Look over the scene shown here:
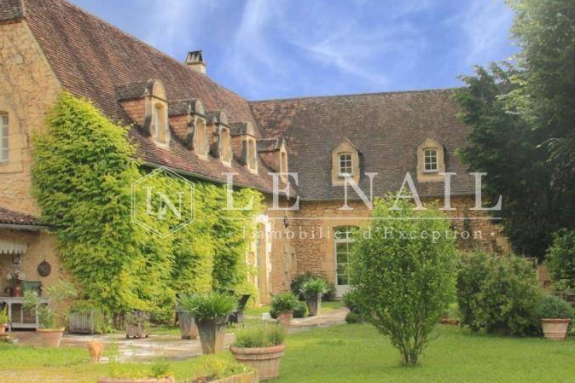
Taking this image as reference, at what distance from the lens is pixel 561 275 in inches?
655

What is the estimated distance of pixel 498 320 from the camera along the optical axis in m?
13.5

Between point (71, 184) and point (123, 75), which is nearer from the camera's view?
point (71, 184)

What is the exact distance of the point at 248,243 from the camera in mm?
19742

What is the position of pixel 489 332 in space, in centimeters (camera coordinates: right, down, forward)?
(405, 283, 1397)

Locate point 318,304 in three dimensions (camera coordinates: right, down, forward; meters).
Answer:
(0.89, 3.21, 19.91)

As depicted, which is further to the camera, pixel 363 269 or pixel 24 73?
pixel 24 73

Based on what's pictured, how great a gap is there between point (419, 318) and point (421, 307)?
0.52ft

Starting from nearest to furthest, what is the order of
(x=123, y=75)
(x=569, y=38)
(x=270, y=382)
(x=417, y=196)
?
(x=270, y=382) → (x=569, y=38) → (x=123, y=75) → (x=417, y=196)

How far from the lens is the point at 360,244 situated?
9389 mm

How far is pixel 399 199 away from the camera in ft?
30.9

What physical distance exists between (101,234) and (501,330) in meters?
8.35

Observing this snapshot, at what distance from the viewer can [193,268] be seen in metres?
17.0

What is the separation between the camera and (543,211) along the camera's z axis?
19.7 metres

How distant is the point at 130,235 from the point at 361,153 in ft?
41.0

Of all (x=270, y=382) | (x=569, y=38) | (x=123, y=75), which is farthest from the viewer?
(x=123, y=75)

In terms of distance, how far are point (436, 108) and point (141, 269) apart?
14949 millimetres

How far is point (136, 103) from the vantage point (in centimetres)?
1711

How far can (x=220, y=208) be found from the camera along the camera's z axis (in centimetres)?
1848

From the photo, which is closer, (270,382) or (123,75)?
(270,382)

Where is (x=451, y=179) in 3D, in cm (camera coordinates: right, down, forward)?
(561, -40, 2394)

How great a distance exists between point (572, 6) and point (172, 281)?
10430mm

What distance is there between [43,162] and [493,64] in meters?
13.4
